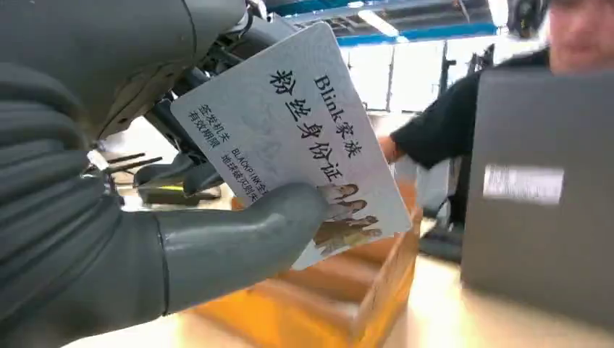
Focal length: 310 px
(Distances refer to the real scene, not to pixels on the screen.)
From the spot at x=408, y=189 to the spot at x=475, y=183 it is 8.9 centimeters.
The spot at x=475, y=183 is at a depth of 36.1 centimeters.
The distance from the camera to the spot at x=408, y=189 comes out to 33.8 centimeters.
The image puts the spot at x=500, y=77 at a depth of 32.5 centimeters.
